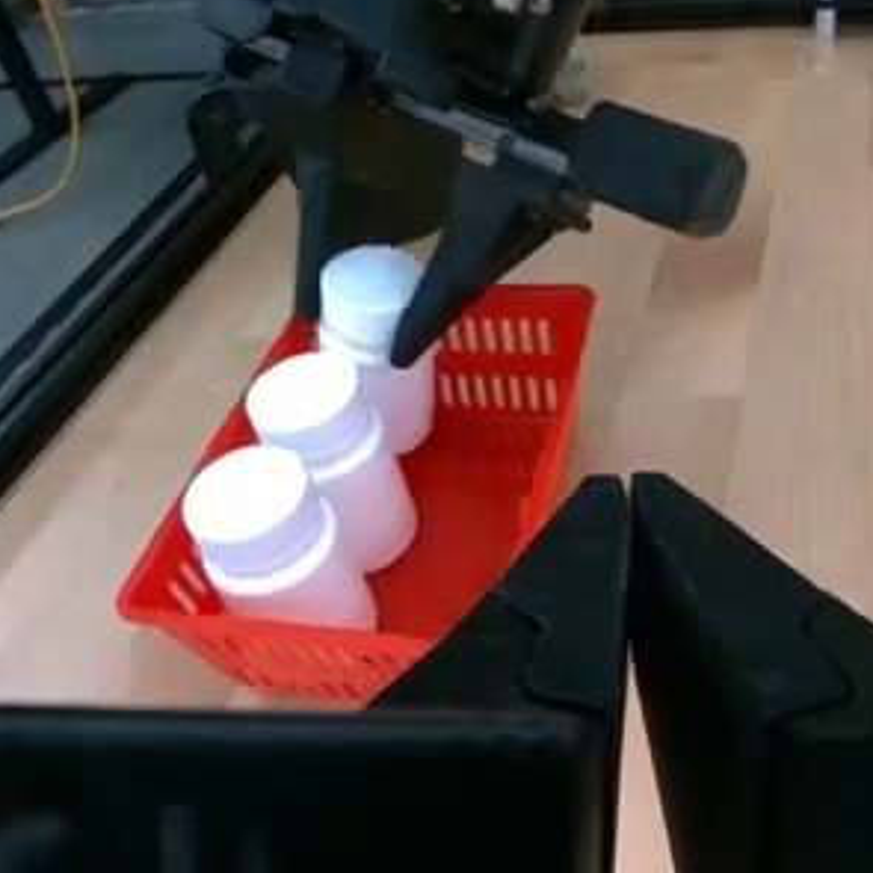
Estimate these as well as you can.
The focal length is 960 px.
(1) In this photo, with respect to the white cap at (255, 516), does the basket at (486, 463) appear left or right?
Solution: right
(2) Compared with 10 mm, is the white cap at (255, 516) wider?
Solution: yes
